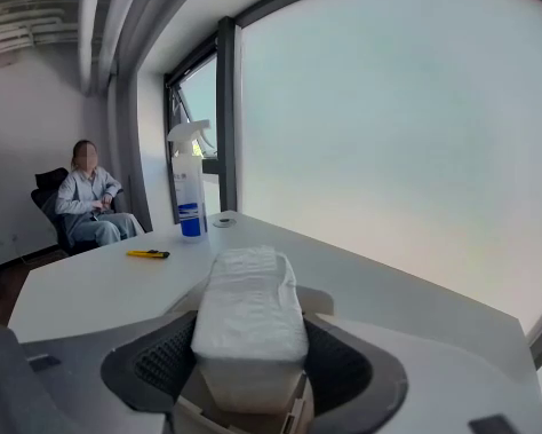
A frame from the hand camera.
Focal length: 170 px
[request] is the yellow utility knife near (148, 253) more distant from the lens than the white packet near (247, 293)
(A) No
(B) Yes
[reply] B
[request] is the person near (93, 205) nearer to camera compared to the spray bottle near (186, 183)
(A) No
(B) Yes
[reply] A
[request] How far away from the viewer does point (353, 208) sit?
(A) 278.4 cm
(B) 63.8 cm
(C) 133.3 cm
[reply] B
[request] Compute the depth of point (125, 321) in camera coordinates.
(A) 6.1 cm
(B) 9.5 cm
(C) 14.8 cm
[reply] C
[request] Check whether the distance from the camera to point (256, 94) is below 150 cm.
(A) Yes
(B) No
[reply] A
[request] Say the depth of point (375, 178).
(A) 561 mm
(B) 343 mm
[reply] A
